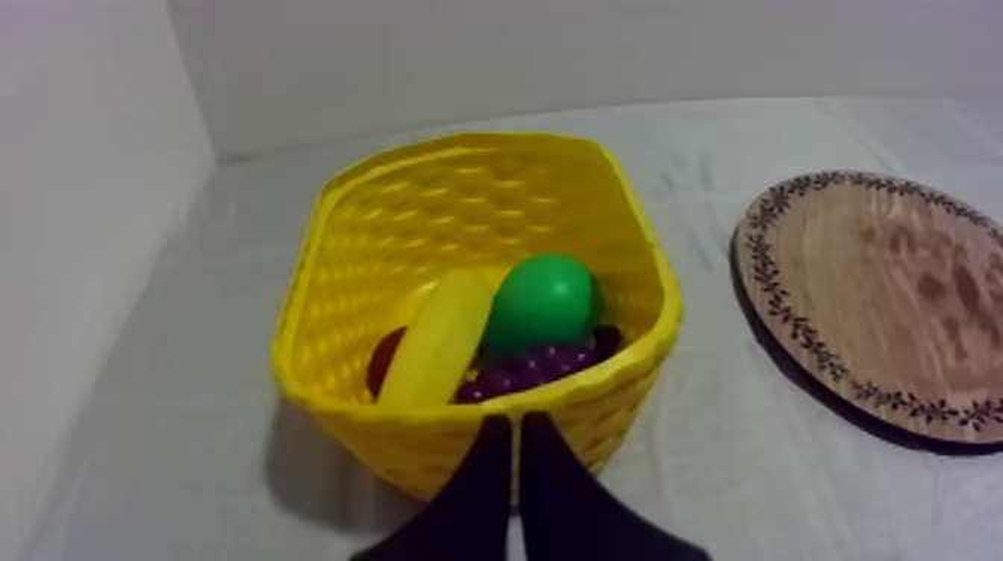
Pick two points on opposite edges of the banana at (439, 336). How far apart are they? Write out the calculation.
Physical size: about 3.8 cm
Endpoints: (411, 324), (474, 351)
Apparent size = sqrt((474 - 411)^2 + (351 - 324)^2) = 69 px
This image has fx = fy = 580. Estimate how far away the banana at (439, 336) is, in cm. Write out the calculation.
Distance = focal length * physical size / apparent size = 580 * 3.8 / 69 = 31.9 cm
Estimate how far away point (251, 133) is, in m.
0.643
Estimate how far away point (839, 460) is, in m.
0.274
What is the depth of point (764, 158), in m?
0.521
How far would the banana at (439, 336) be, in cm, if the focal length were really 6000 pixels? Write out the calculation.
Distance = focal length * physical size / apparent size = 6000 * 3.8 / 69 = 330.4 cm
